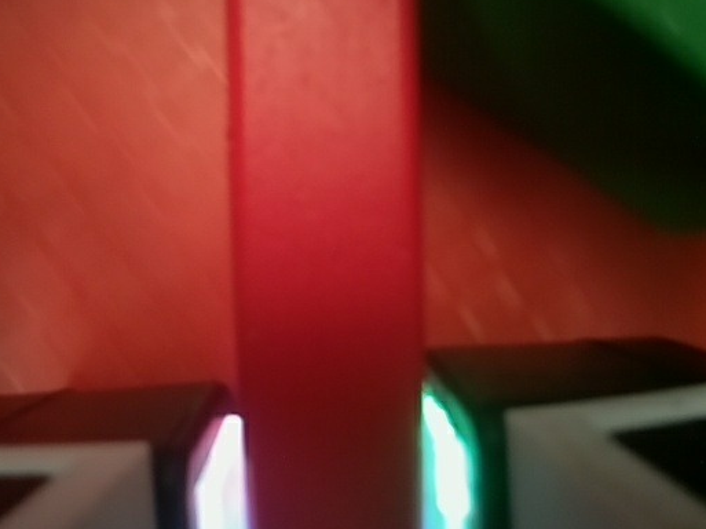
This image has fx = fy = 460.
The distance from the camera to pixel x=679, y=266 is 0.07 meters.
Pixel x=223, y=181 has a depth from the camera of 0.06 meters.
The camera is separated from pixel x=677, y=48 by 0.04 meters.
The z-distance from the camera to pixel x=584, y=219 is 0.07 meters.
